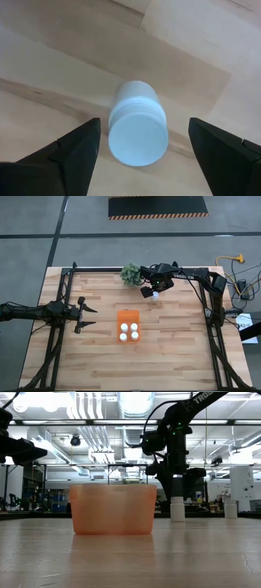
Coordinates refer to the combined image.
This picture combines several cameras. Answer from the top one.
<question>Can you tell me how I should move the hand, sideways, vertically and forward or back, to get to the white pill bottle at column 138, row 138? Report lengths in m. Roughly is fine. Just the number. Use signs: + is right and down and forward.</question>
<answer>(-0.01, 0.00, -0.01)</answer>
